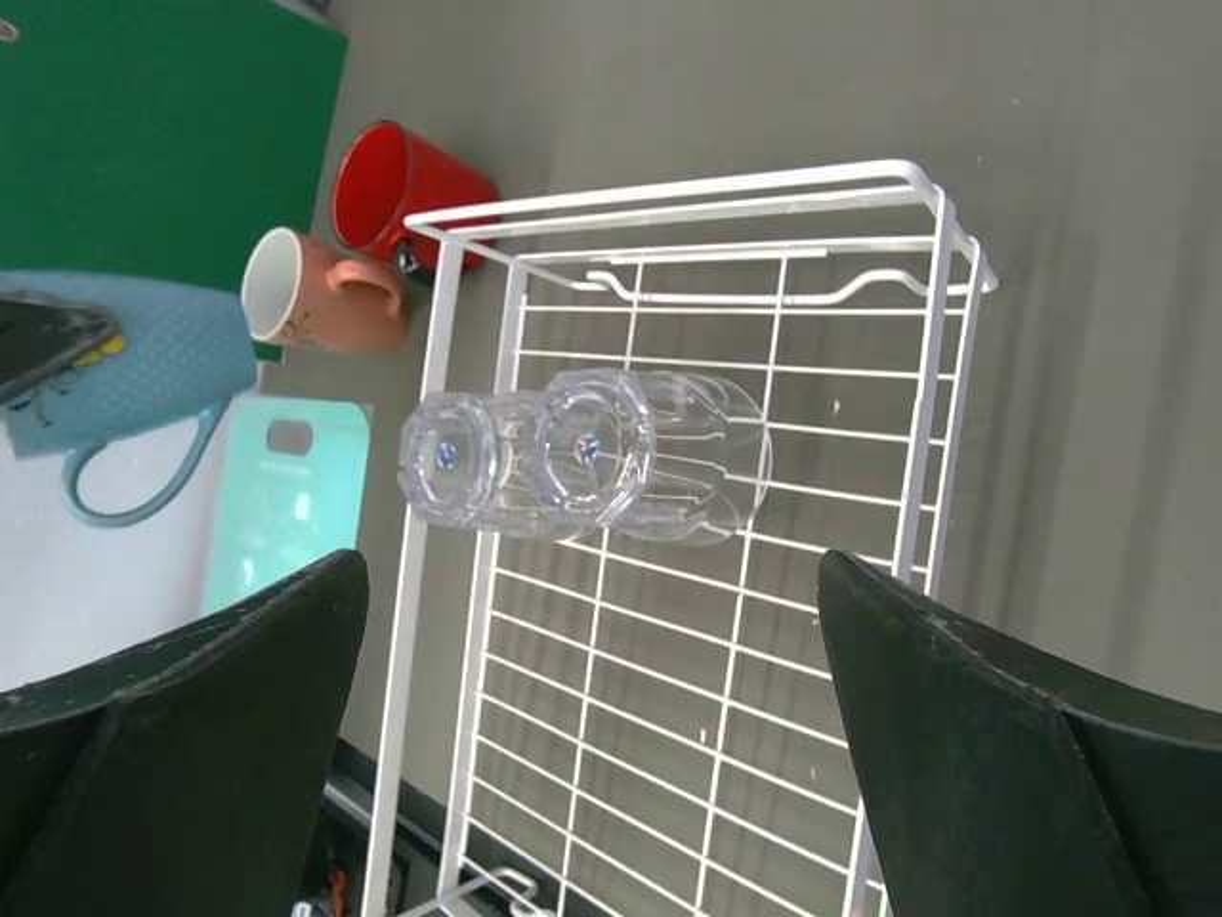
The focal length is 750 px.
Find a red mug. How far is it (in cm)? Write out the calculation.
Location: (409, 170)
Opposite edges: (374, 258), (438, 149)
Size in pixels = √((438 - 374)² + (258 - 149)²) = 126 px
True size ≈ 8.4 cm
Depth = focal length × true size / size in pixels = 750 × 8.4 / 126 = 50.0 cm
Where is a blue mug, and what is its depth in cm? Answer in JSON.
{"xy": [180, 358], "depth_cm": 33.8}
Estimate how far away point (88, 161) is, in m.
0.584
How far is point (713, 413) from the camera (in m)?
0.317
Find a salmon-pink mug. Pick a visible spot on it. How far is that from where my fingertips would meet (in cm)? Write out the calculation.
Where the fingertips would meet: pixel (592, 566), depth ≈ 14.9 cm
Salmon-pink mug: pixel (312, 295), depth ≈ 51.4 cm
Forward = object depth - fingertip depth = 51.4 - 14.9 = 36.5 cm
Right of the fingertips ≈ -20.3 cm
Down from the fingertips ≈ -13.7 cm
Total distance = √(forward² + right² + down²) = √(36.5² + (-20.3)² + (-13.7)²) = 44.0 cm
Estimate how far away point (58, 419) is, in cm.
31.0
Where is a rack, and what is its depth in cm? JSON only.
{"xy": [652, 749], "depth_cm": 41.5}
